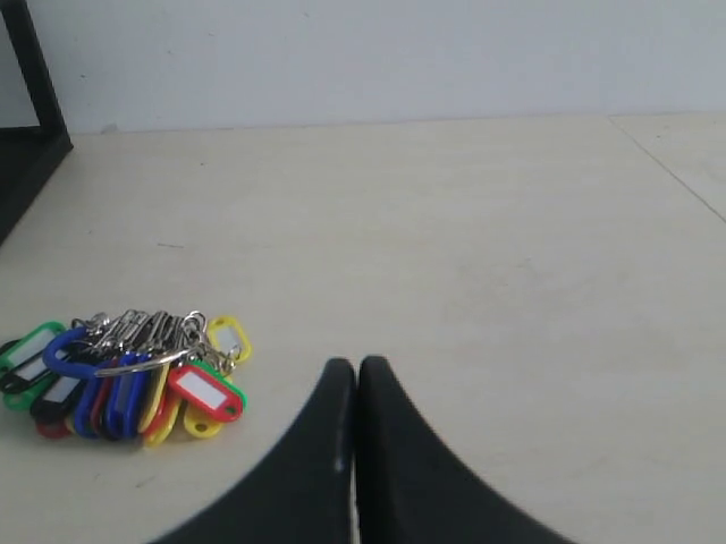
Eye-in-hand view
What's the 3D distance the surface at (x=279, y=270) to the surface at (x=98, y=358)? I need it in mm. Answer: I get 145 mm.
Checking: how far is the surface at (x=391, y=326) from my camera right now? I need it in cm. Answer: Somewhere near 38.7 cm.
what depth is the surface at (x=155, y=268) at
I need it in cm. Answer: 44.4 cm.
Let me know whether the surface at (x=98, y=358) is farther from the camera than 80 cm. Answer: No.
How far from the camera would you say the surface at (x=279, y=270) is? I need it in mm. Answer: The camera is 440 mm from the surface at (x=279, y=270).
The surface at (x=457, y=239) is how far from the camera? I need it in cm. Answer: I'd estimate 47.1 cm.
